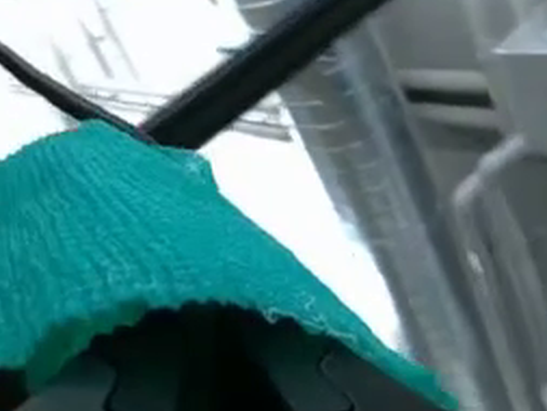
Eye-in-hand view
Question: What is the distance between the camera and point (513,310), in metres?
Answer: 3.13 m

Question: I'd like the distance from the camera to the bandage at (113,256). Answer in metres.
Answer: 0.09 m

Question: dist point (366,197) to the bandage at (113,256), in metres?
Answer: 3.29 m

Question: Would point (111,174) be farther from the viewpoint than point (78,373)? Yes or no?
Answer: yes

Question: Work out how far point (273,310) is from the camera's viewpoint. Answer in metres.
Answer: 0.08 m

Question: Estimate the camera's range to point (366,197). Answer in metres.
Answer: 3.35 m

